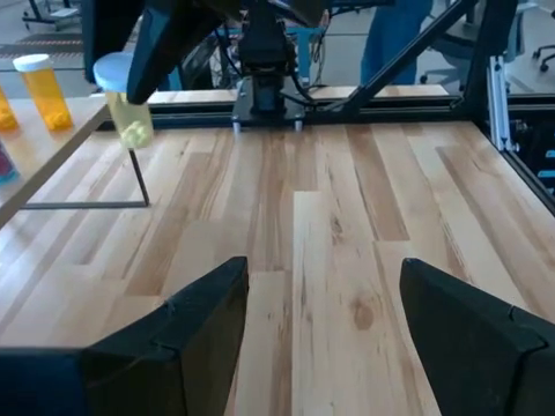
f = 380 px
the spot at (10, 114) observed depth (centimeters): 36
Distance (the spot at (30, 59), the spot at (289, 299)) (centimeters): 31
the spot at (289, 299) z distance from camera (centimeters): 36
